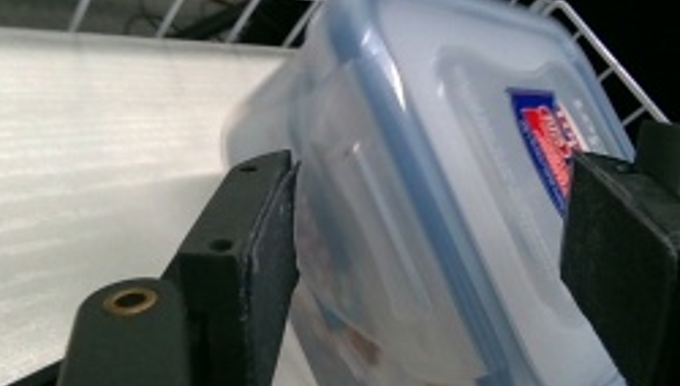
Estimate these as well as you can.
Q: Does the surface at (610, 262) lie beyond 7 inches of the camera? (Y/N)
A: N
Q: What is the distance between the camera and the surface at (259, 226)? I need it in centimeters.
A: 8.4 centimeters or so.
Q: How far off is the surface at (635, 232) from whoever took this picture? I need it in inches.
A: The depth is 3.2 inches.
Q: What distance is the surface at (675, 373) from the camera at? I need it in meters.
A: Approximately 0.075 meters.
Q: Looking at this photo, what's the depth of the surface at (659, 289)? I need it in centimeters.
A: Depth: 7.5 centimeters.
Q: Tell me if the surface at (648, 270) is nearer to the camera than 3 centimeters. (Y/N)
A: N
